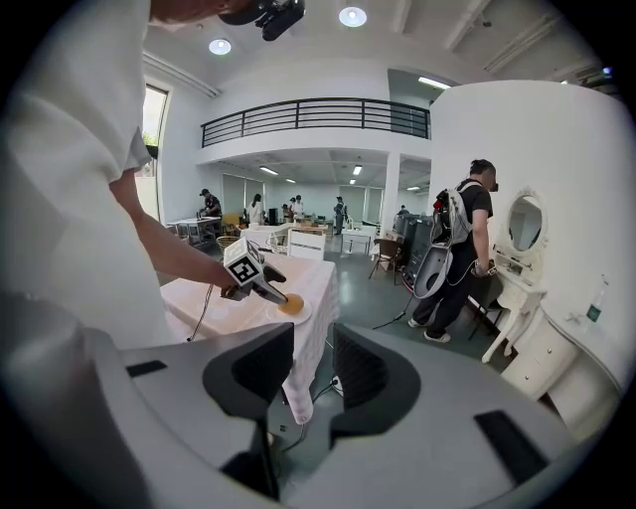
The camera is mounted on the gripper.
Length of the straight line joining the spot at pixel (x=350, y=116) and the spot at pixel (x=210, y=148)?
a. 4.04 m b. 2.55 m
a
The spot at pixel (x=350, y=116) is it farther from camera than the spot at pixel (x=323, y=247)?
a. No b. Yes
b
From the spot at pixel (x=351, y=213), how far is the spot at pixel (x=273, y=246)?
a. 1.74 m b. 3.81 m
b
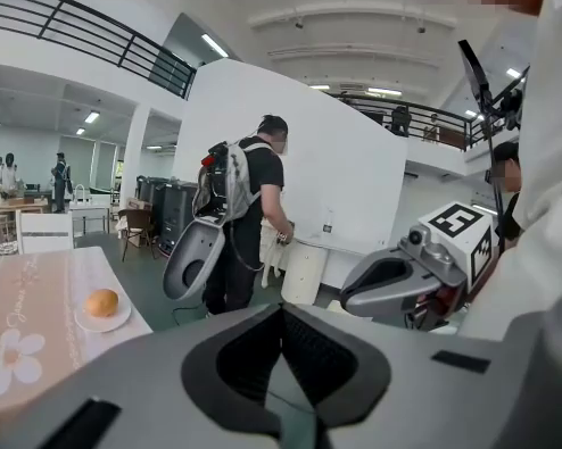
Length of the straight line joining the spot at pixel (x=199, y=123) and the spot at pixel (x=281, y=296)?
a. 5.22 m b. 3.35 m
b
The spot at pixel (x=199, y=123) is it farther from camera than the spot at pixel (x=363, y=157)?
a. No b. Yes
b
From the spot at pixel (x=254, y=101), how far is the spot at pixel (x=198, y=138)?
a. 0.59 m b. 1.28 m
b
